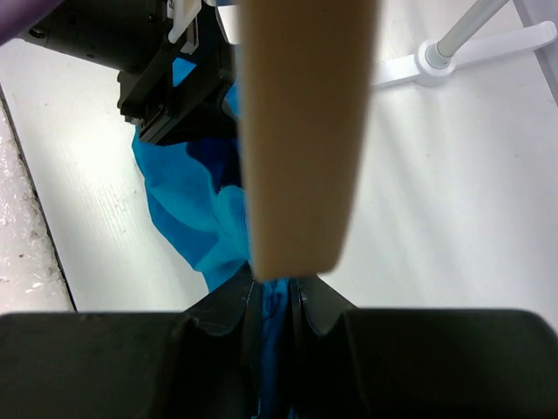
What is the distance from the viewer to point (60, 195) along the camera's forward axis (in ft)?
1.334

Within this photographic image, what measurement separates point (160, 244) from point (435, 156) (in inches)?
14.85

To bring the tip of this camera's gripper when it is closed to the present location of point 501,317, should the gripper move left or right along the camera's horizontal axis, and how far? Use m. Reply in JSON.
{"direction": "right", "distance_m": 0.022}

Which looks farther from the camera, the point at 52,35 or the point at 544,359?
the point at 52,35

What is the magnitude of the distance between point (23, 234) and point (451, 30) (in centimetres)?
55.7

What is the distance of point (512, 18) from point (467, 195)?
0.278 metres

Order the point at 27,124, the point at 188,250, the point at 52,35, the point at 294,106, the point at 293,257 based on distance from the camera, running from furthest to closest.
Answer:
the point at 27,124 > the point at 188,250 > the point at 52,35 > the point at 293,257 > the point at 294,106

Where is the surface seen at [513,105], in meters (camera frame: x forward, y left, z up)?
(0.486, -0.340, 0.147)

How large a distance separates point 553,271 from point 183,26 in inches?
21.66

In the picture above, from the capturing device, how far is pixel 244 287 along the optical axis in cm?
9.8

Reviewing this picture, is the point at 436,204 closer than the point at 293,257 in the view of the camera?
No

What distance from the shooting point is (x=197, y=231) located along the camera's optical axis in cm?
35.8

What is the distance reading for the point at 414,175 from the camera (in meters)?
0.459

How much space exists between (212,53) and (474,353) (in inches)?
7.45

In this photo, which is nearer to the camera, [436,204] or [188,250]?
[188,250]

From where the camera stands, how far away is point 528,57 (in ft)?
1.628

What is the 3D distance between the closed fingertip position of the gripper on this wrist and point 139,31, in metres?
0.144

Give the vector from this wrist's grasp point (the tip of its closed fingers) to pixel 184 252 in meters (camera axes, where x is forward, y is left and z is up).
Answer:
(0.222, 0.099, -0.027)

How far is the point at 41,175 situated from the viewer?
1.332ft

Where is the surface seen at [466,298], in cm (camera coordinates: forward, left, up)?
(45.0, -25.1, -12.0)

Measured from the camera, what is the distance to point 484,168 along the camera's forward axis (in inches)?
18.55

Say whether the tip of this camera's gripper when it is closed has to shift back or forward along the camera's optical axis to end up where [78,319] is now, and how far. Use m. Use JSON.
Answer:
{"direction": "back", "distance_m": 0.116}

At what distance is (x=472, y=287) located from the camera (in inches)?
17.83

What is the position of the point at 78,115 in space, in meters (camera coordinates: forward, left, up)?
(0.417, 0.243, 0.113)

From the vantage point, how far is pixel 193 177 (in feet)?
1.139

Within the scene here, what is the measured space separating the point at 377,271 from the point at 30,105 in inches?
18.77

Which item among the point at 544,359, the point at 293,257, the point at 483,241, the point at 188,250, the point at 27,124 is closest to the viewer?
the point at 544,359
